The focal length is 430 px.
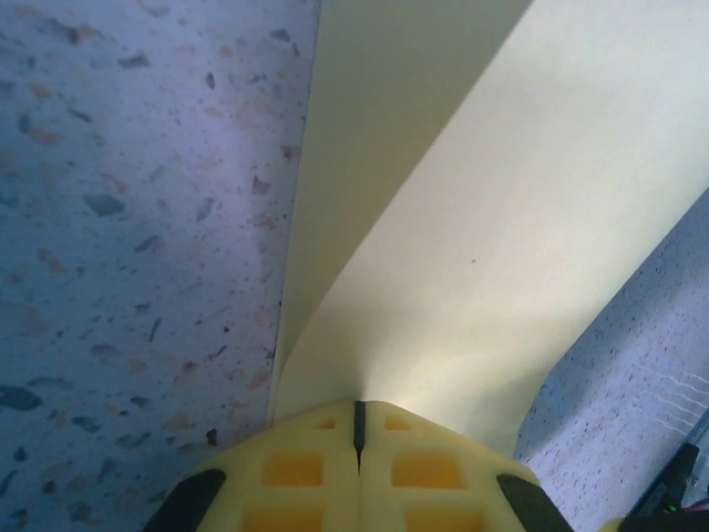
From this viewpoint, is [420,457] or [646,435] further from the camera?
[646,435]

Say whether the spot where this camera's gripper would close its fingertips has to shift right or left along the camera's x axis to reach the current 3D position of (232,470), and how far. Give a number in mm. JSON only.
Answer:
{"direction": "left", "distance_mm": 19}

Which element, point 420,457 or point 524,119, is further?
point 524,119

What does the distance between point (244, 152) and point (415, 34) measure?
3.7cm

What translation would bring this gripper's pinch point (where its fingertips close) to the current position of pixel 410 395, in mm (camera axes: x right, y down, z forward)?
(12, -3, 10)

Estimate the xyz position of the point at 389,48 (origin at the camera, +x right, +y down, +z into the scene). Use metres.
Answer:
(0.006, -0.036, 0.072)

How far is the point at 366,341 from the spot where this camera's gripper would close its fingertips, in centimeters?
2.0

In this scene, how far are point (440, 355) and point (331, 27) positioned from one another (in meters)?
0.074

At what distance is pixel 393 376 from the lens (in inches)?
3.79

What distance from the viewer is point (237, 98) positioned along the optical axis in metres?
0.060

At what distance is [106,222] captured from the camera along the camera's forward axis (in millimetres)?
55

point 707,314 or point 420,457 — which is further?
point 707,314

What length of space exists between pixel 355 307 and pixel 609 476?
262 mm

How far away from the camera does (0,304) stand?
5.0 cm

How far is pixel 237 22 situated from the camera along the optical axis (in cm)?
5.8

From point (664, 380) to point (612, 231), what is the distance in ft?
0.641

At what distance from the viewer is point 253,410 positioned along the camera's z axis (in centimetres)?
7.7

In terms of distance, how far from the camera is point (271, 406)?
0.261 feet

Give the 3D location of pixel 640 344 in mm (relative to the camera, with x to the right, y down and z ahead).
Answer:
(148, 41, 220)

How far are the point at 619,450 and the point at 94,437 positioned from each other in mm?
287

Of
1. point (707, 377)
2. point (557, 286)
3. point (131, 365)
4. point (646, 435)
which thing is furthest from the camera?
point (707, 377)

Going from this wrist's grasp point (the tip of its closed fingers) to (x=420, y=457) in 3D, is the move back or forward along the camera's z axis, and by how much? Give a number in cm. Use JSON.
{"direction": "back", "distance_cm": 2.3}

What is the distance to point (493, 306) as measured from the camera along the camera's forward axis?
11.1cm

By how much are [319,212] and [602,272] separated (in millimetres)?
124

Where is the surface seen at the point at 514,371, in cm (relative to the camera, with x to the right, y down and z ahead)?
(4.9, 3.3, 13.2)

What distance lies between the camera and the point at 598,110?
0.350 ft

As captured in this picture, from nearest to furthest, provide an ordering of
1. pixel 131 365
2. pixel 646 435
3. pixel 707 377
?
pixel 131 365, pixel 646 435, pixel 707 377
